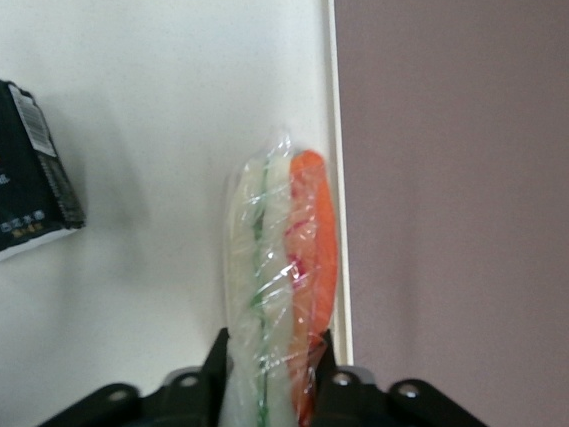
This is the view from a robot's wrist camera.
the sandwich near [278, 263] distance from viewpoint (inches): 5.7
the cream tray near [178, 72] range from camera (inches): 8.4
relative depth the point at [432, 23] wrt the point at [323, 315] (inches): 3.4
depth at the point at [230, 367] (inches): 5.0
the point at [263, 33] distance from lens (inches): 8.6
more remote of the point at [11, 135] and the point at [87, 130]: point at [87, 130]
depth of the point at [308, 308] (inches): 5.5
